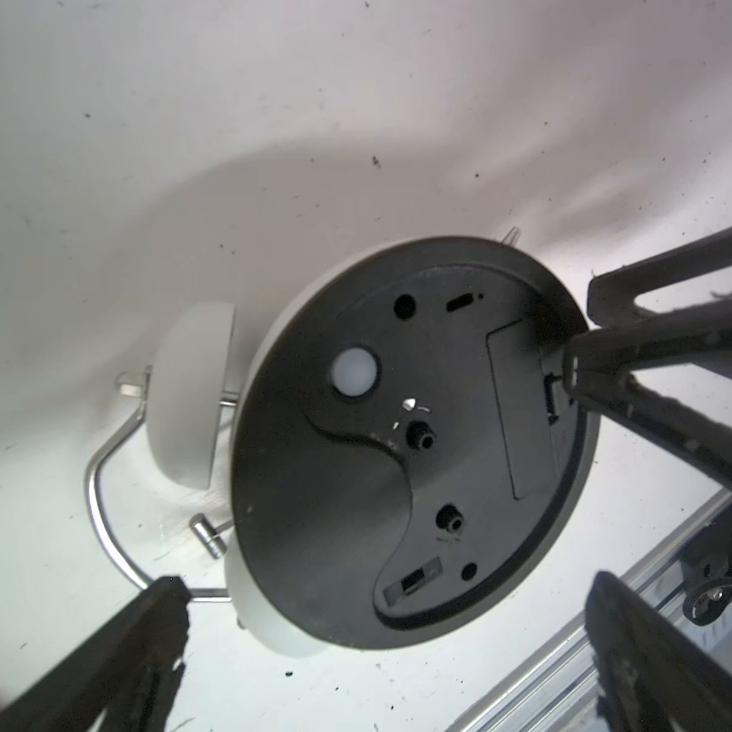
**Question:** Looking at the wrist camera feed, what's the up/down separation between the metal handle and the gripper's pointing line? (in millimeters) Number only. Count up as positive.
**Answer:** -62

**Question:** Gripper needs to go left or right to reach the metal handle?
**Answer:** left

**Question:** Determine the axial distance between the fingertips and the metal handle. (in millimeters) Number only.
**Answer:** 43

